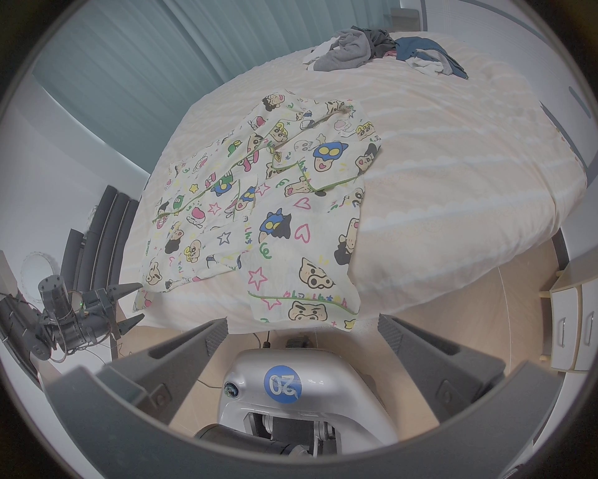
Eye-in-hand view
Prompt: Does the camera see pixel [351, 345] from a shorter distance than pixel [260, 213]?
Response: nope

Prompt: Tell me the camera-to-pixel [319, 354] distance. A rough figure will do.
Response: 34 cm

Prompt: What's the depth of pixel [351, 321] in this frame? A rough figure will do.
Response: 18 cm

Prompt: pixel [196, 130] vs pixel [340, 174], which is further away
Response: pixel [196, 130]

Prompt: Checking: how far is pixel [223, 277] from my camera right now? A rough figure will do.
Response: 23 cm

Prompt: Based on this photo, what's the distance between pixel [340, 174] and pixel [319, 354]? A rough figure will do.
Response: 39 cm

